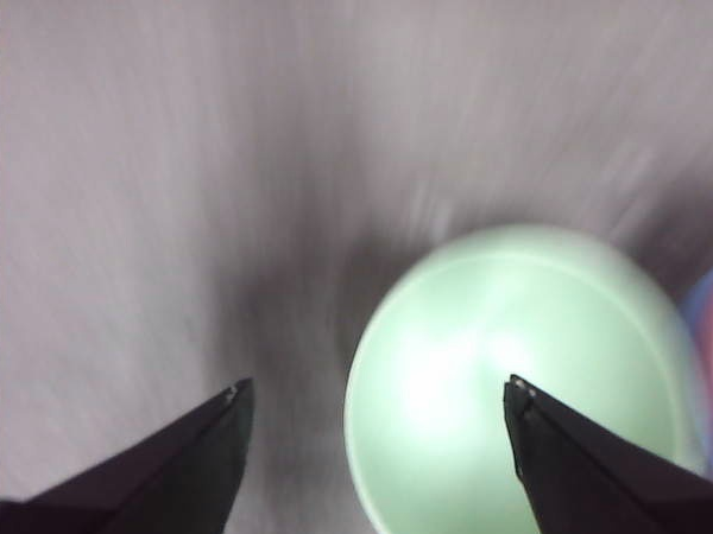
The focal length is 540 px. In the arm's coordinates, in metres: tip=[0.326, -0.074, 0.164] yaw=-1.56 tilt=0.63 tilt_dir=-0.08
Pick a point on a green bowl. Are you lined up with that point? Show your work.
Green bowl: pixel (467, 398)
Where the gripper would land if lowered vertically: (366, 412)
Offset right in the image ≈ 0.055 m
Offset up in the image ≈ 0.009 m
Image right, in the arm's axes = (cos(yaw), sin(yaw)) = (cos(-1.56), sin(-1.56)) = (0.011, -1.000)
Image up, in the arm's axes = (-sin(yaw), cos(yaw)) = (1.000, 0.011)
Move = offset right × image right + offset up × image up = 0.055 × (0.011, -1.000) + 0.009 × (1.000, 0.011) = (0.010, -0.055) m
New position = tip + move = (0.326, -0.074) + (0.010, -0.055) = (0.336, -0.129) m
Distance to move = √(0.010² + (-0.055)²) = 0.056 m
Lined up (within 0.02 m)? 0.056 ≥ 0.02, so no
